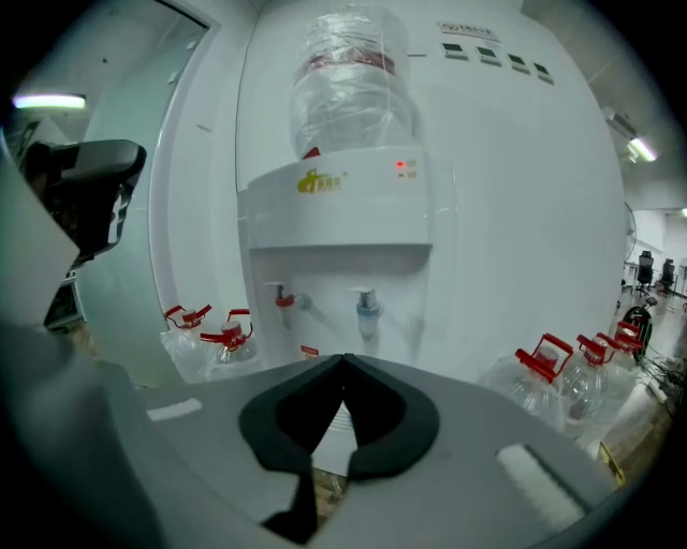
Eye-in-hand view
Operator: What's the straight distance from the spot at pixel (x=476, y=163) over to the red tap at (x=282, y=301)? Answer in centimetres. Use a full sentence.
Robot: As the crow flies, the spot at pixel (x=476, y=163) to the red tap at (x=282, y=301) is 48.2 centimetres.
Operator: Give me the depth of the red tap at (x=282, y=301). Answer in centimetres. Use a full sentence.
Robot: Along the camera's viewing axis, the red tap at (x=282, y=301) is 19.8 centimetres out.
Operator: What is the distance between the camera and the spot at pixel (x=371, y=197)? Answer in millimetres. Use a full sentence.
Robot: In this image, the depth of the spot at pixel (x=371, y=197) is roughly 159 millimetres.
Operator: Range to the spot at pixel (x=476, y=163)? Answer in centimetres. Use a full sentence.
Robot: The camera sees the spot at pixel (x=476, y=163) at a depth of 26.6 centimetres.
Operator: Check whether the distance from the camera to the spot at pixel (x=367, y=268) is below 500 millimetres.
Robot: yes
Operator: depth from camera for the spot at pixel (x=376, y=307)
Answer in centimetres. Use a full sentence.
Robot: The distance between the lens and the spot at pixel (x=376, y=307) is 16.9 centimetres.
